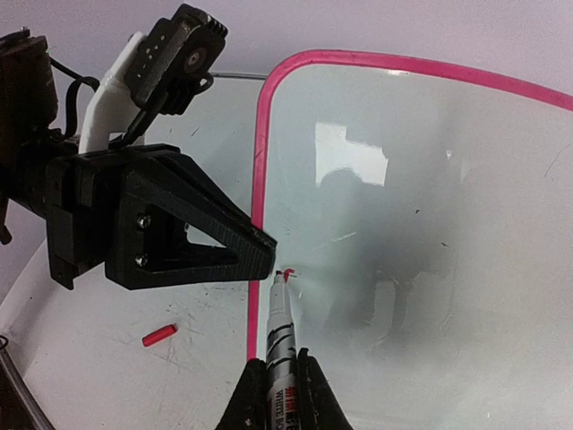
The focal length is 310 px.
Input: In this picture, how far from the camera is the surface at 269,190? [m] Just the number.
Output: 0.136
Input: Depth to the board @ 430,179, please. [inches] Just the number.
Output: 4.3
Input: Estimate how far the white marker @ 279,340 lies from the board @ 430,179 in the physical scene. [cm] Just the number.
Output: 8.1
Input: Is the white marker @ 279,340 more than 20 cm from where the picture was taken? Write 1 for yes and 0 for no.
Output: 0
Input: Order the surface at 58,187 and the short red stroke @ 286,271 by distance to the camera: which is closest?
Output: surface at 58,187
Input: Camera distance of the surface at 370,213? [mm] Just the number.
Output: 123
